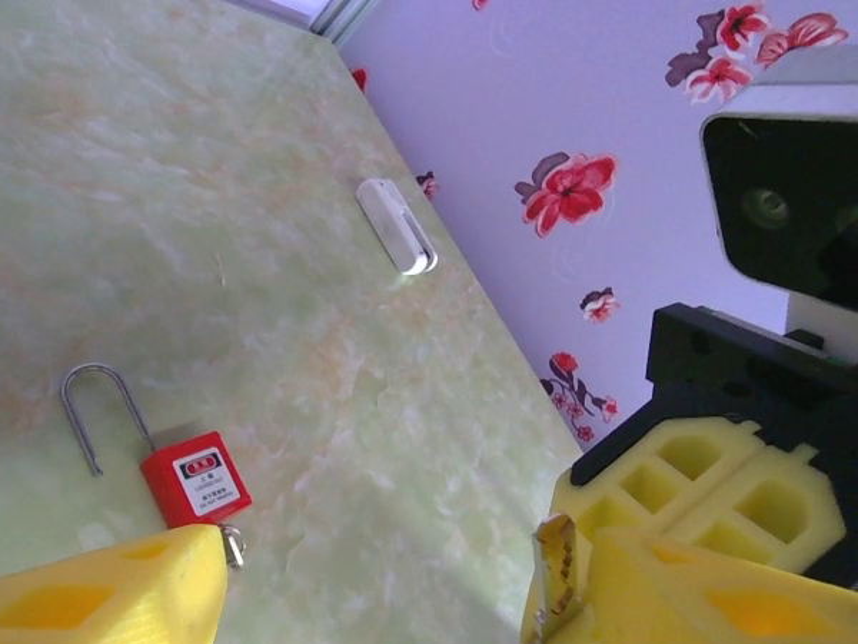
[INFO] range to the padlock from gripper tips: 0.218 meters
